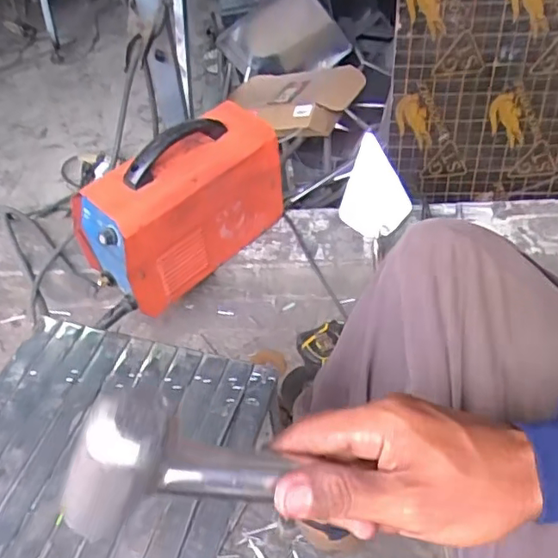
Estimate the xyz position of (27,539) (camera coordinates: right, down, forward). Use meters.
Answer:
(-0.191, 0.198, 0.436)

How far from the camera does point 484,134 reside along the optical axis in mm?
1093

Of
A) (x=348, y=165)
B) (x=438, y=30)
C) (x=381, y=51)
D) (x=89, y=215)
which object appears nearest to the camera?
(x=89, y=215)

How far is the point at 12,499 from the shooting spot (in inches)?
18.04

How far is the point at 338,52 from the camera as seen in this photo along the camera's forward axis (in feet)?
5.51

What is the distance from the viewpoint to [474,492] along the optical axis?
26.7 centimetres

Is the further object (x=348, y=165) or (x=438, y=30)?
(x=348, y=165)

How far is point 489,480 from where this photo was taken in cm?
26.8

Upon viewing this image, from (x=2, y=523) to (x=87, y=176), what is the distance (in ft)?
4.85

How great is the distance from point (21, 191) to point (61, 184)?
11.5 cm

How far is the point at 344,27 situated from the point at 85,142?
0.91 m

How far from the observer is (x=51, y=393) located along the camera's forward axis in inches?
20.58

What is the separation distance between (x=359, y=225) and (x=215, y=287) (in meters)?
0.28

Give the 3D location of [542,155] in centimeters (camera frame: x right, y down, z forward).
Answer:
(51.1, -24.0, 111.4)

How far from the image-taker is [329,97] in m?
1.64

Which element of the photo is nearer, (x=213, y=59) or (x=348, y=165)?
(x=348, y=165)

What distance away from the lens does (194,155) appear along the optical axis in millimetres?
885

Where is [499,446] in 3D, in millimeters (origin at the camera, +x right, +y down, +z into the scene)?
(107, 81, 279)

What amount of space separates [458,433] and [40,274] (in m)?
0.89

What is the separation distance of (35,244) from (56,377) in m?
0.59

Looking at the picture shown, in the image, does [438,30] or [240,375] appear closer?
[240,375]

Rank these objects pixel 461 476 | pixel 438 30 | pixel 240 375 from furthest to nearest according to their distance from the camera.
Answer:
pixel 438 30 → pixel 240 375 → pixel 461 476

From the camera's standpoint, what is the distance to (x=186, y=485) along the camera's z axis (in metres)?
0.27
